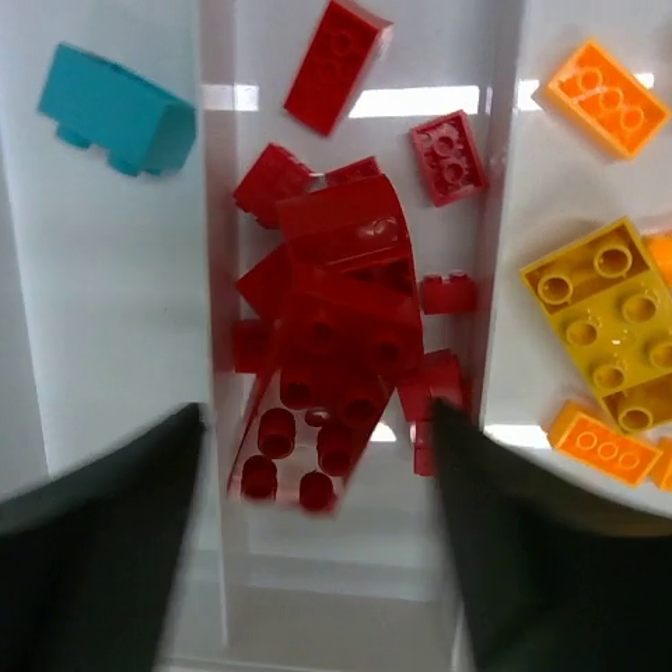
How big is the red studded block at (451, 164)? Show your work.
Physical span ≈ 2.4 cm
Opposite edges: (436, 119), (462, 197)
Span in pixels = √((462 − 436)² + (197 − 119)²) = 82 px
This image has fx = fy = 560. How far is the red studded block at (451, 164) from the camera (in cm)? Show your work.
Depth = focal length × physical span / span in pixels = 560 × 2.4 / 82 = 16.4 cm
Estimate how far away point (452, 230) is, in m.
0.174
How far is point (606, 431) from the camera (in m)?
0.180
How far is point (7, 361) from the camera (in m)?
0.190
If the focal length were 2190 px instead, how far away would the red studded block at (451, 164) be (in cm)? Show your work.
Depth = focal length × physical span / span in pixels = 2190 × 2.4 / 82 = 64.1 cm
